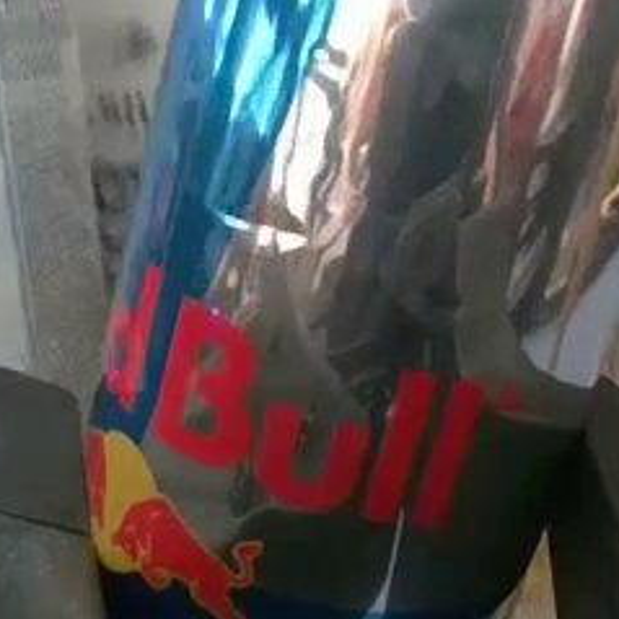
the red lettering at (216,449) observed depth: 3 in.
